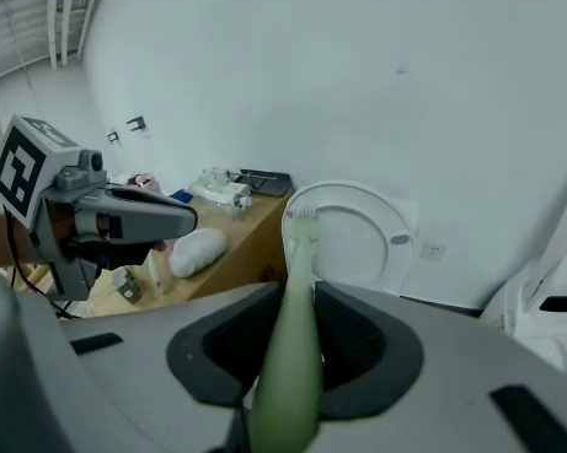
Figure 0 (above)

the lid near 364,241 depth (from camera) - 44 centimeters
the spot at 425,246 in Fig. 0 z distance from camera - 61 centimeters
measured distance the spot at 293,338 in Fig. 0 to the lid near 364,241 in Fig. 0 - 41 centimeters
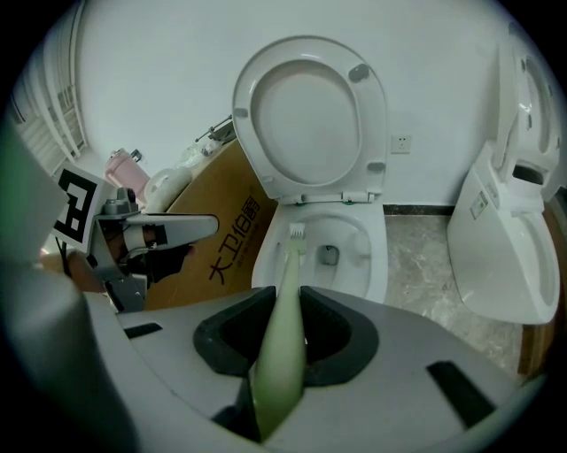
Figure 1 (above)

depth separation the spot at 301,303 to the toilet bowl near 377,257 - 18 centimeters
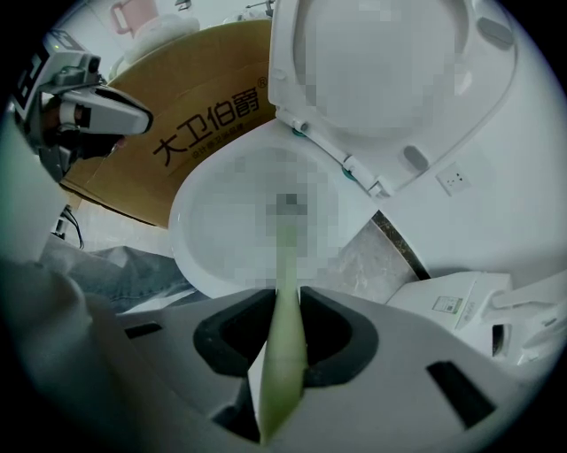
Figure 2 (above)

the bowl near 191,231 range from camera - 27 centimeters
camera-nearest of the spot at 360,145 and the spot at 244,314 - the spot at 244,314
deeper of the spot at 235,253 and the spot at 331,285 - the spot at 331,285
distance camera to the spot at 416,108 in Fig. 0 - 36 centimeters
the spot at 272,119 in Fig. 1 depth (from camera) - 28 centimeters
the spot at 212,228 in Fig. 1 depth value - 15 centimeters
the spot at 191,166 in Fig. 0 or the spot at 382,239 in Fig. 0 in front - the spot at 382,239 in Fig. 0
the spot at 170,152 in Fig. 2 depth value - 28 centimeters
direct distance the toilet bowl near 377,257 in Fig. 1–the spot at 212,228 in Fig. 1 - 34 centimeters
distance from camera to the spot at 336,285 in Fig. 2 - 57 centimeters
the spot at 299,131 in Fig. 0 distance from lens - 60 centimeters
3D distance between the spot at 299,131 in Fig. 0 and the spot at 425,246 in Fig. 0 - 65 centimeters
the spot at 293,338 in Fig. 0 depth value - 9 centimeters
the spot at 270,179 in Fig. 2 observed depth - 41 centimeters
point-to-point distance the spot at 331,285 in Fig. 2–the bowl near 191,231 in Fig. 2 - 59 centimeters
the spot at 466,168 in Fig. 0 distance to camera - 38 centimeters
